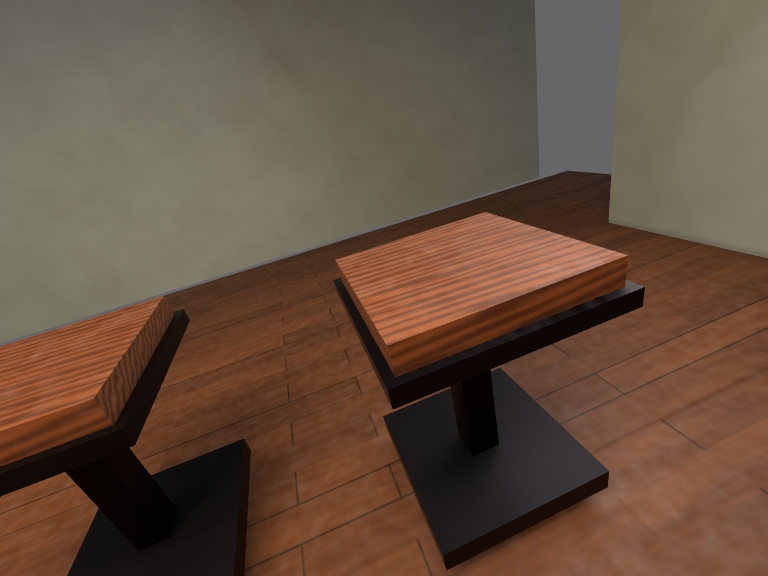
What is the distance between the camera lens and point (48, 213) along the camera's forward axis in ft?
9.03

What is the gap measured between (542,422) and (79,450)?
1039mm

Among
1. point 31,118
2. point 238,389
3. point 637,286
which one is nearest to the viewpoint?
point 637,286

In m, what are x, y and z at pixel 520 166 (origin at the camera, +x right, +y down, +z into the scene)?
(1.489, -1.325, 3.828)

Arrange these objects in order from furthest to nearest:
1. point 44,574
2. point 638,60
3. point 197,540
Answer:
point 638,60 > point 44,574 > point 197,540

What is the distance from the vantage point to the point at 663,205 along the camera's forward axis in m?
2.03

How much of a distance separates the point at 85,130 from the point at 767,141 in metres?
4.10

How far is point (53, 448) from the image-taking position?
57.1cm

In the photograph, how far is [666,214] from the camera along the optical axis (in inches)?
79.79

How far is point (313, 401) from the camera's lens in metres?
1.46

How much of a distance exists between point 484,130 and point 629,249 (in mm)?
2106

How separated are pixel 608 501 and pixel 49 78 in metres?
3.90

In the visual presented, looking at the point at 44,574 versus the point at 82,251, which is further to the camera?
the point at 82,251

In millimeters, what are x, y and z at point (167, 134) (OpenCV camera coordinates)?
(-1725, -1223, 2796)

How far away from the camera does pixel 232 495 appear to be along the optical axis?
3.294 ft

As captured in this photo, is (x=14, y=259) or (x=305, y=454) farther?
(x=14, y=259)

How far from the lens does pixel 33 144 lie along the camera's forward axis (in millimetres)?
2580

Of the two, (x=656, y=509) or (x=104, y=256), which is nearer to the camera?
(x=656, y=509)

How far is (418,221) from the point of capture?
344.7 centimetres

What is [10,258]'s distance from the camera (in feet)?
9.13

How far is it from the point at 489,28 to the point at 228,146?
2.59 meters

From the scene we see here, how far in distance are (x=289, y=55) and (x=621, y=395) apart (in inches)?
126.25

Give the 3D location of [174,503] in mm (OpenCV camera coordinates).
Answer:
(-611, 629, 1023)
